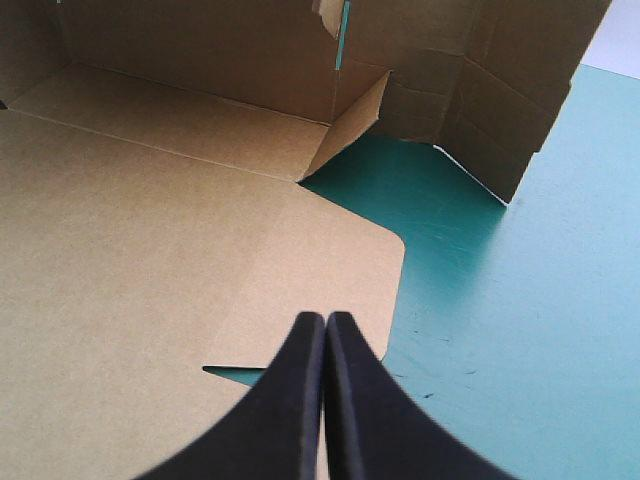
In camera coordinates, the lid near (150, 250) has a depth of 14 inches.
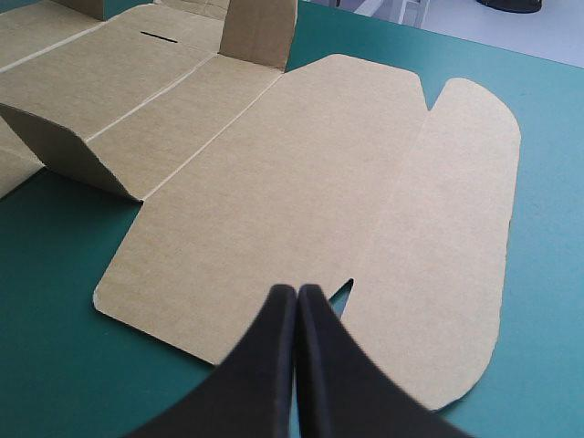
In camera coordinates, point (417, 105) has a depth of 21 inches.
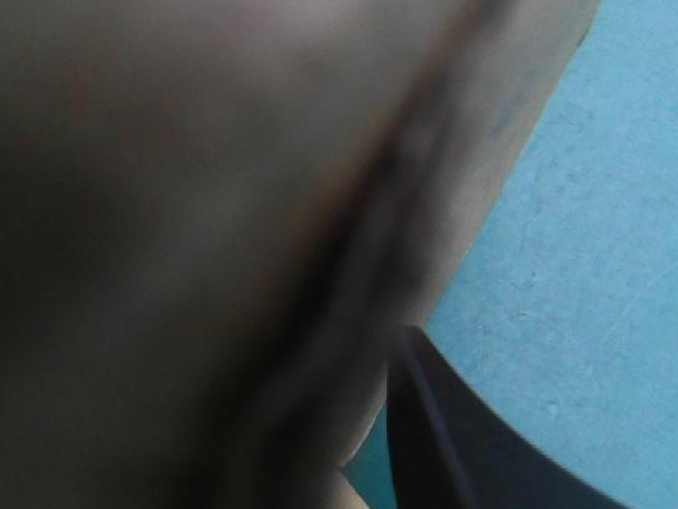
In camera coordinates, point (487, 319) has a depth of 8 inches.
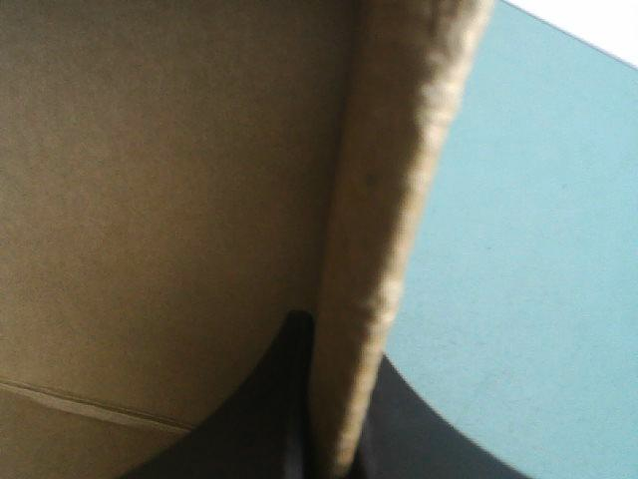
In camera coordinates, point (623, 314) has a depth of 15 inches.
